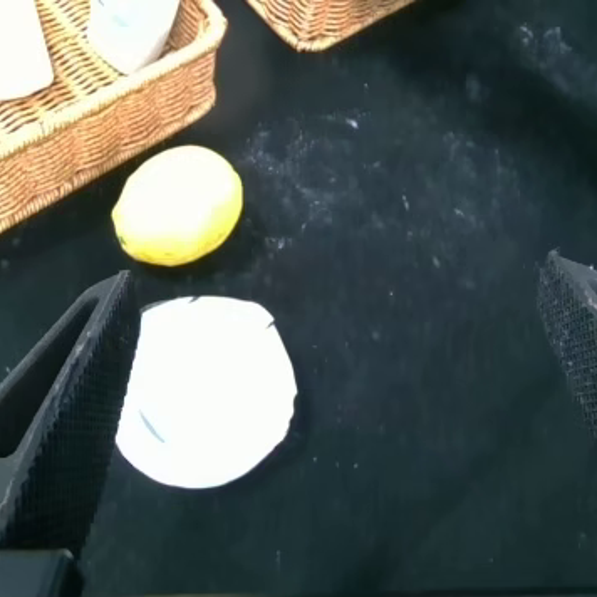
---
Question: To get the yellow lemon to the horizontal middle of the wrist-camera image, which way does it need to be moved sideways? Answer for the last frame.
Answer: right

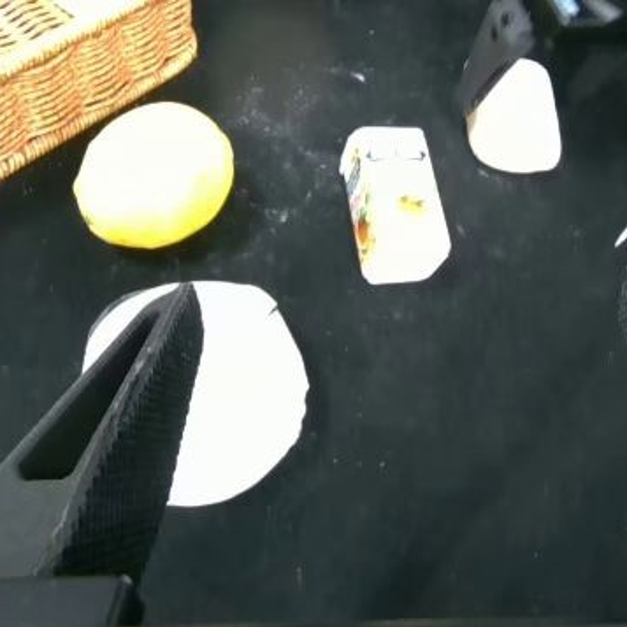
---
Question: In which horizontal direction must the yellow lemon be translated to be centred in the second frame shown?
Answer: right

